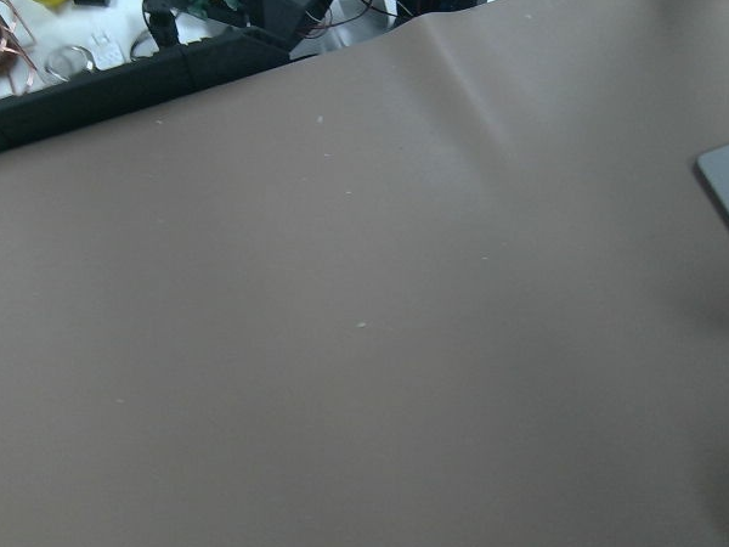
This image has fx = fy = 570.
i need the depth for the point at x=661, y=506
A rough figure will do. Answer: approximately 47 centimeters
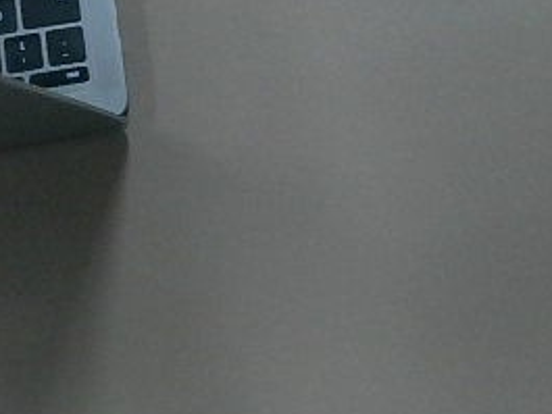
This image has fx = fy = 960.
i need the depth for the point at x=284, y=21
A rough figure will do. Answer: approximately 42 centimeters
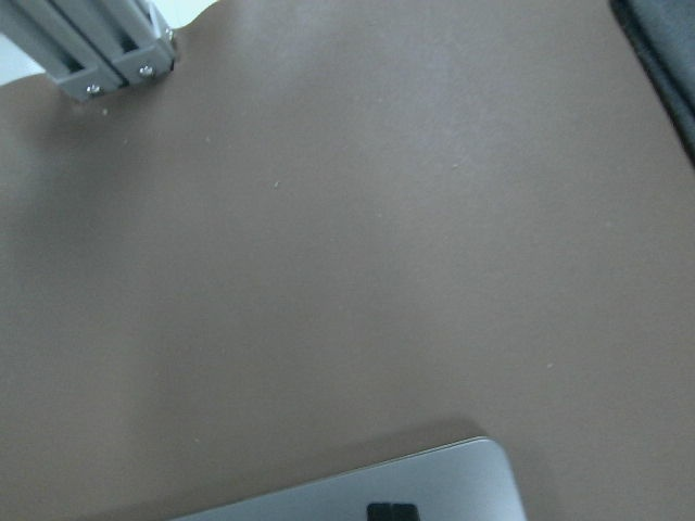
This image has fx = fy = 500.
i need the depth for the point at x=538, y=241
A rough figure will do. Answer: approximately 26 centimeters
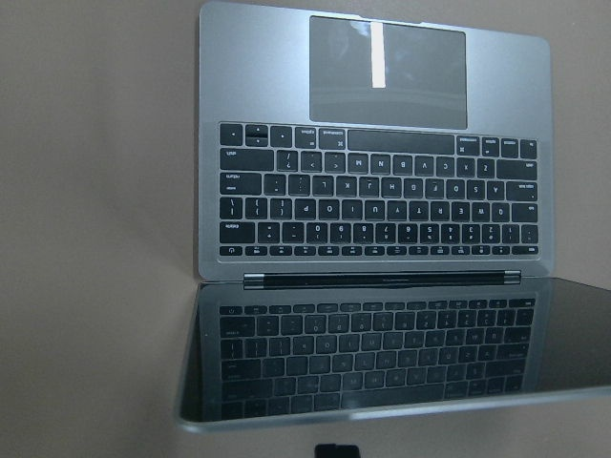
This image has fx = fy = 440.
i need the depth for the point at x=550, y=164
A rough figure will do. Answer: approximately 39 centimeters
